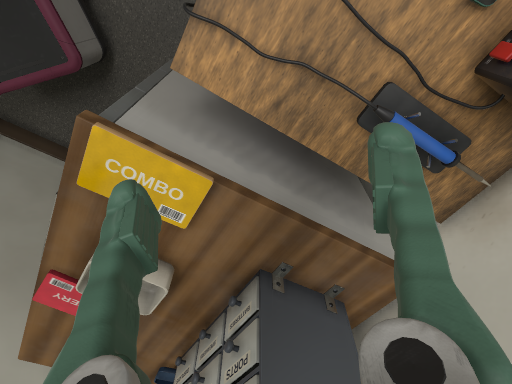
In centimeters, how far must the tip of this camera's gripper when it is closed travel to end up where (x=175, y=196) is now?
23.7

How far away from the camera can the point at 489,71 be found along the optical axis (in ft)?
1.014

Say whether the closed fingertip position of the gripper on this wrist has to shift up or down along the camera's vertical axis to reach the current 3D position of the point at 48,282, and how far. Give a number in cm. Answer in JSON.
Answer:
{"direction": "down", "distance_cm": 14.7}

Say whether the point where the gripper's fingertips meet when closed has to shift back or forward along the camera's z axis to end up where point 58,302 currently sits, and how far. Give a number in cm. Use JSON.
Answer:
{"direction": "forward", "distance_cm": 34.0}

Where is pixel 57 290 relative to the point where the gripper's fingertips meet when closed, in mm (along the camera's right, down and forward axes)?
(-315, 163, 322)

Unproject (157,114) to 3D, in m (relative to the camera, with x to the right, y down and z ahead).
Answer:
(-0.139, -0.109, 0.407)

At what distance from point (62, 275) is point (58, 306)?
0.081 metres

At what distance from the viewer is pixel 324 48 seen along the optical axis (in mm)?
321

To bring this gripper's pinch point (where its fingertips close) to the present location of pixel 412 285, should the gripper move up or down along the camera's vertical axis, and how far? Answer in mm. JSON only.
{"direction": "down", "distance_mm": 27}

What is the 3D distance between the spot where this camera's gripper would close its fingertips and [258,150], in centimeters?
37.2

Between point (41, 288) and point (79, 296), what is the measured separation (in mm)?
57

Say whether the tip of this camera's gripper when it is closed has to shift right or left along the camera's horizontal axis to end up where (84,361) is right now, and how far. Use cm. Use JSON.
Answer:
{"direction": "left", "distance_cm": 4.1}

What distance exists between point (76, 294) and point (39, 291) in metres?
0.057

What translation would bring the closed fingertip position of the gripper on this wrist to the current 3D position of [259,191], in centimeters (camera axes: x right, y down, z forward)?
(0.5, 0.6, 26.4)

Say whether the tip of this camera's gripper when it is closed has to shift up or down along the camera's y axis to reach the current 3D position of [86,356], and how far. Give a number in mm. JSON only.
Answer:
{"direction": "down", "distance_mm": 46}

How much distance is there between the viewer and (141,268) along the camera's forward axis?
0.111 metres

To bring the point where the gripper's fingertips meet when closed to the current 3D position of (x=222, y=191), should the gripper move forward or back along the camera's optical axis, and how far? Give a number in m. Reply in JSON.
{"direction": "forward", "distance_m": 0.221}

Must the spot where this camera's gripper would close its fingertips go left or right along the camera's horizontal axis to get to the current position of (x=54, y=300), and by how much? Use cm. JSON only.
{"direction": "left", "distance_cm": 33.0}

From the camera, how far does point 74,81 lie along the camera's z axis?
1.076m

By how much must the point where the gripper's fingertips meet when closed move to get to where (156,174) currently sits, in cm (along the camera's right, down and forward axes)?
(-11.5, -1.4, 19.8)
